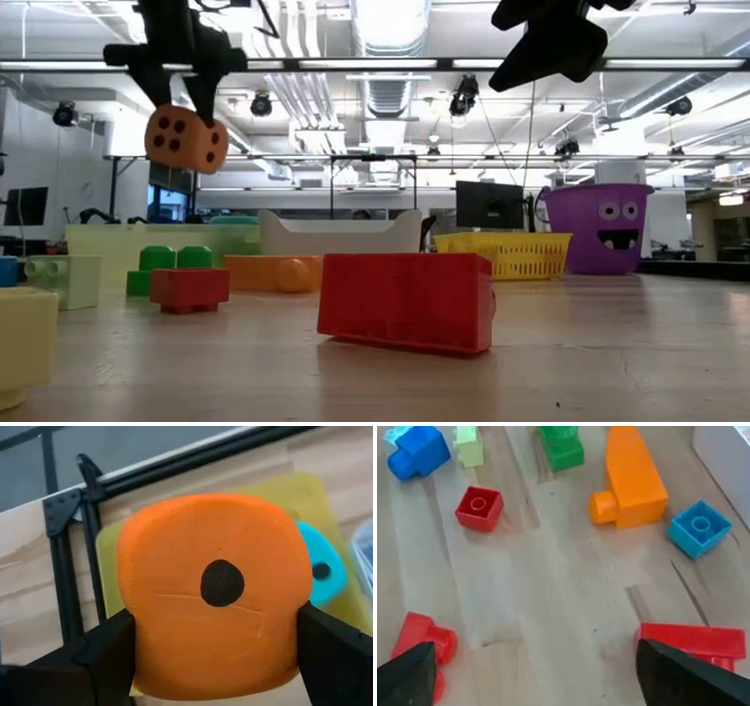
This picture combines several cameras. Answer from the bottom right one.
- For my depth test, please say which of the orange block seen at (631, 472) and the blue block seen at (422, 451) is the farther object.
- the blue block
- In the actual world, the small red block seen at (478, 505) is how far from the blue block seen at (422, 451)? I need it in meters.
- 0.085 m
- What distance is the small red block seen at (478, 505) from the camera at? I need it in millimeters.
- 322 mm
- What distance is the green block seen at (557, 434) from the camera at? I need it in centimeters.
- 31.8 cm
